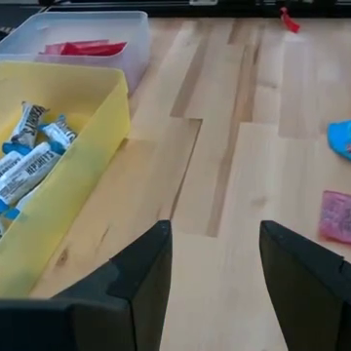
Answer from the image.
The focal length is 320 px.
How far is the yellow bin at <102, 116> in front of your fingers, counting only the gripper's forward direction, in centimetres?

20.9 centimetres in the pointing direction.

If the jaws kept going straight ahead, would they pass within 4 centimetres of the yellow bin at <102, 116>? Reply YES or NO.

NO.

